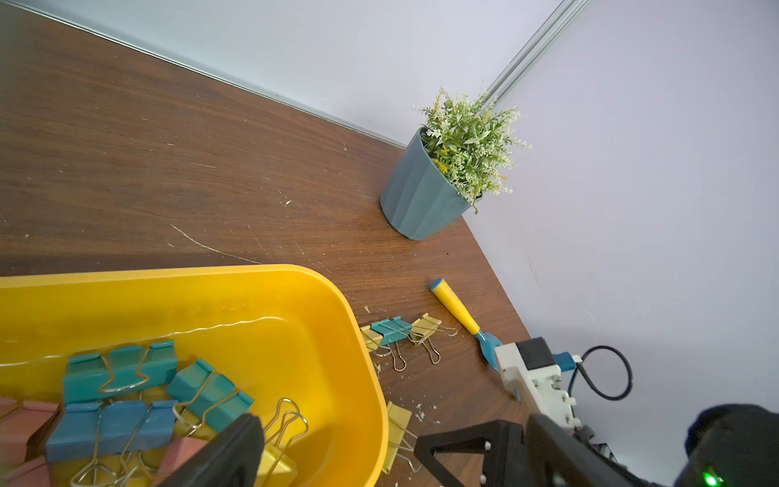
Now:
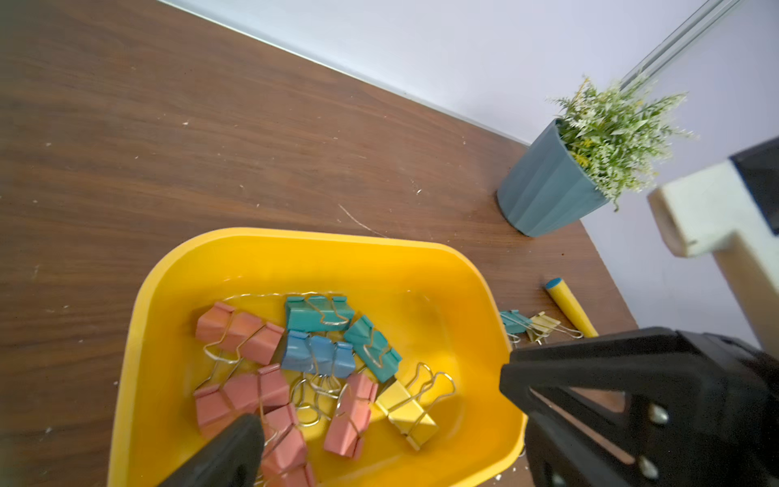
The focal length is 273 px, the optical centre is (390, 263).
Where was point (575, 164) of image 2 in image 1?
[437, 171]
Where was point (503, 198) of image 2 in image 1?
[385, 204]
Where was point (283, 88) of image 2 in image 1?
[84, 80]
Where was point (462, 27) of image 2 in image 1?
[326, 31]
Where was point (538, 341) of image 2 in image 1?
[423, 343]
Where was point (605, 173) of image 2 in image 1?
[464, 179]
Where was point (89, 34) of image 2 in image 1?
out of view
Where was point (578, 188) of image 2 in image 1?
[444, 194]
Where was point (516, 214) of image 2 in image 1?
[398, 220]
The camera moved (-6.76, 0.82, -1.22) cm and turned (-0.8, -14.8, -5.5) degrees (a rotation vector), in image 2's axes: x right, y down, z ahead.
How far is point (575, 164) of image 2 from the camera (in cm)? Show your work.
Same point in image 1: (437, 171)
Lens distortion: small
With the camera's turn undone = (437, 171) rotated by (0.8, 14.8, 5.5) degrees = (525, 167)
Parallax in x = 525 - 575 = -50 px
Pixels from centre = 525 - 390 = 135 px
Depth = (focal length * move right - pixels from centre * move ahead) / parallax = (273 * (-6.76) - 135 * (-1.22)) / (-50) = (-1845.48 - (-164.7)) / (-50) = -1680.78 / (-50) = 33.6 cm
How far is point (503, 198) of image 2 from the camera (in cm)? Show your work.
Same point in image 1: (385, 204)
Lens distortion: small
With the camera's turn undone = (385, 204) rotated by (0.8, 14.8, 5.5) degrees = (463, 201)
Parallax in x = 463 - 503 = -40 px
Pixels from centre = 463 - 390 = 73 px
Depth = (focal length * move right - pixels from centre * move ahead) / parallax = (273 * (-6.76) - 73 * (-1.22)) / (-40) = (-1845.48 - (-89.06)) / (-40) = -1756.42 / (-40) = 43.9 cm
